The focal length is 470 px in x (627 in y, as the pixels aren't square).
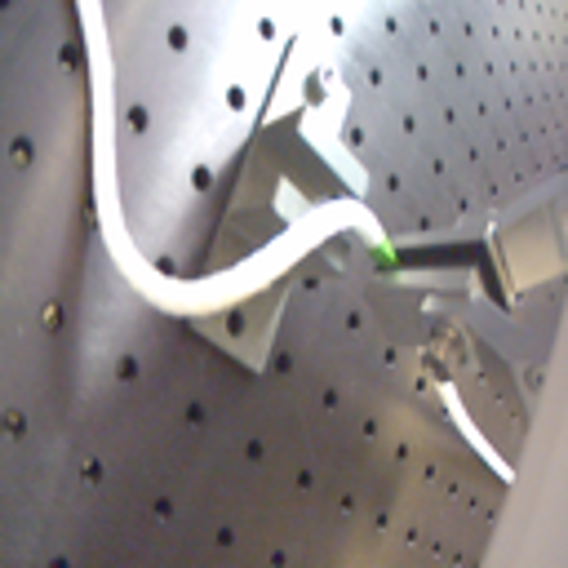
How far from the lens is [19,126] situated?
0.354ft

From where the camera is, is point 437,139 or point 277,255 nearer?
point 277,255

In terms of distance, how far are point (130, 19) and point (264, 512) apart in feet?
0.422

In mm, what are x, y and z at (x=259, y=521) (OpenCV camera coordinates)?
(-10, 61, 155)

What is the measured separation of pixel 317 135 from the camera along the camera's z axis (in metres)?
0.131

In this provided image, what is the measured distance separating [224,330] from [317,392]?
45mm

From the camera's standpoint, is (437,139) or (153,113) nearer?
(153,113)

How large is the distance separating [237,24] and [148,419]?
10.0cm

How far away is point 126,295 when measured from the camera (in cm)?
12.7

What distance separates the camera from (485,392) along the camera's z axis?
9.49 inches

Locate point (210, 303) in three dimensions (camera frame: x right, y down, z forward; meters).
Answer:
(-0.017, 0.003, 0.103)

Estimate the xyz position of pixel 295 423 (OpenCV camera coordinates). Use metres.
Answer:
(0.002, 0.036, 0.163)

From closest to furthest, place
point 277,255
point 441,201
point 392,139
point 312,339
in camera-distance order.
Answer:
1. point 277,255
2. point 312,339
3. point 392,139
4. point 441,201

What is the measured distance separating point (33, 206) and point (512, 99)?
267mm

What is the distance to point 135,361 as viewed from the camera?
131mm

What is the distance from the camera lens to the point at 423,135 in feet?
0.671

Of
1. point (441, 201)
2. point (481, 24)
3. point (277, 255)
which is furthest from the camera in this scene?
point (481, 24)

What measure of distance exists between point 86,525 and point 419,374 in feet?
0.479

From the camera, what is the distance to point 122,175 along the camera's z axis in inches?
4.94

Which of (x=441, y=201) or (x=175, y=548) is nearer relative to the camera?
(x=175, y=548)

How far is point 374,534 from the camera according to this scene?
19.0 centimetres

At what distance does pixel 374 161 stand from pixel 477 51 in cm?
10.7

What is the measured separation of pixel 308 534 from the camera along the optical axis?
0.168 m
